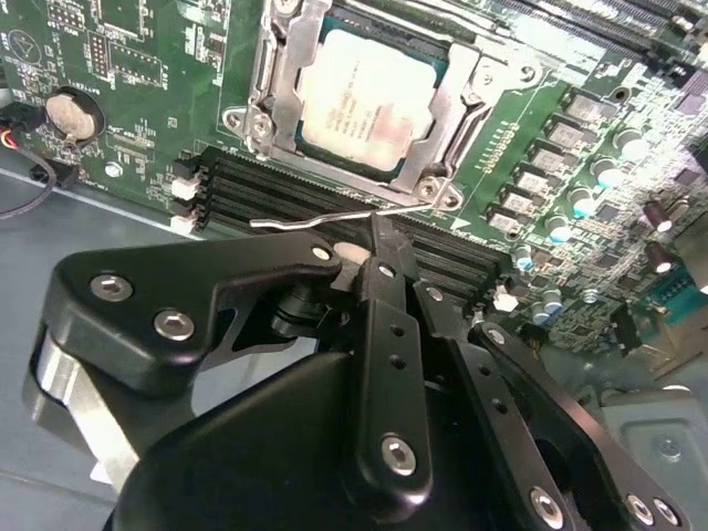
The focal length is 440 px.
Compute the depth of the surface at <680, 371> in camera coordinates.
18.6 centimetres
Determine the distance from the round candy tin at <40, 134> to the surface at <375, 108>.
I don't see the round candy tin anywhere in the frame.
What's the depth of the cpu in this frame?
15.5 centimetres
